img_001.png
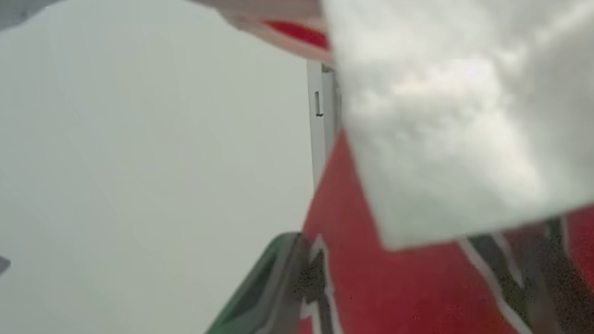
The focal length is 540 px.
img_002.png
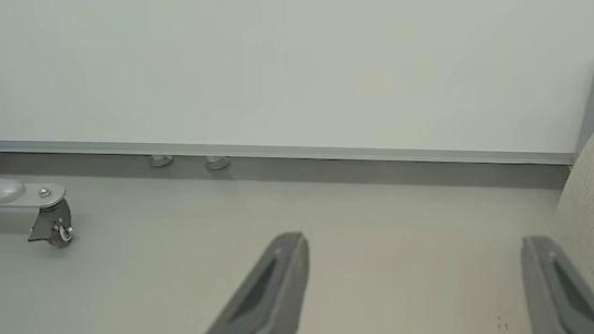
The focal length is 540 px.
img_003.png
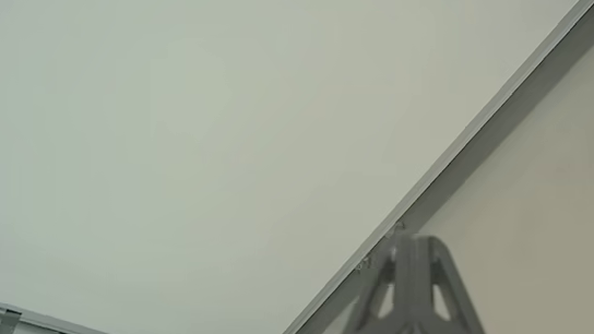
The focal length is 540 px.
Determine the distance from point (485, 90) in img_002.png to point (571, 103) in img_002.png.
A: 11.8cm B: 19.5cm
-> A: 11.8cm
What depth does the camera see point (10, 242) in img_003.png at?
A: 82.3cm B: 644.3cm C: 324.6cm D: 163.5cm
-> A: 82.3cm
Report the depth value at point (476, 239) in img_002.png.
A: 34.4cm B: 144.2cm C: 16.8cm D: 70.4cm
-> D: 70.4cm
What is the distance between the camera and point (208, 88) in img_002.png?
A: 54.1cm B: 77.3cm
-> B: 77.3cm
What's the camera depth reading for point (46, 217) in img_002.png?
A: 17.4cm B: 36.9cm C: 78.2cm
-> C: 78.2cm
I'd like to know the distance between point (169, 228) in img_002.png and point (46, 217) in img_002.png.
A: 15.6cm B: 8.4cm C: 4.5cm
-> A: 15.6cm
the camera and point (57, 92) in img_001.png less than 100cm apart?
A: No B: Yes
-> B: Yes
